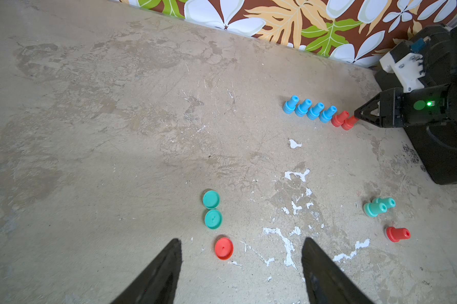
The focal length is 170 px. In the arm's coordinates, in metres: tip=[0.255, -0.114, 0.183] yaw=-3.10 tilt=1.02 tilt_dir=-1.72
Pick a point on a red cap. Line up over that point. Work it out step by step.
Red cap: pixel (224, 247)
Spot straight below the gripper: (205, 253)
Gap right in the picture ≈ 0.025 m
Gap up in the picture ≈ 0.007 m
Picture right, in the arm's axes = (cos(yaw), sin(yaw)) = (cos(-3.10), sin(-3.10)) = (-0.999, -0.042)
Picture up, in the arm's axes = (-sin(yaw), cos(yaw)) = (0.042, -0.999)
Move = gap right * picture right + gap up * picture up = 0.025 * (-0.999, -0.042) + 0.007 * (0.042, -0.999) = (-0.025, -0.008) m
New position = tip + move = (0.255, -0.114) + (-0.025, -0.008) = (0.230, -0.122) m
Length of the move = sqrt((-0.025)^2 + (-0.008)^2) = 0.026 m
Lined up before moving (within 0.02 m)? 0.026 >= 0.02, so no
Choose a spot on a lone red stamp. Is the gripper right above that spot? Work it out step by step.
Lone red stamp: pixel (397, 234)
Spot straight below the gripper: (205, 253)
Gap right in the picture ≈ 0.353 m
Gap up in the picture ≈ 0.031 m
Picture right, in the arm's axes = (cos(yaw), sin(yaw)) = (cos(-3.10), sin(-3.10)) = (-0.999, -0.042)
Picture up, in the arm's axes = (-sin(yaw), cos(yaw)) = (0.042, -0.999)
Move = gap right * picture right + gap up * picture up = 0.353 * (-0.999, -0.042) + 0.031 * (0.042, -0.999) = (-0.351, -0.046) m
New position = tip + move = (0.255, -0.114) + (-0.351, -0.046) = (-0.096, -0.160) m
Length of the move = sqrt((-0.351)^2 + (-0.046)^2) = 0.354 m
Lined up (within 0.02 m)? 0.354 >= 0.02, so no
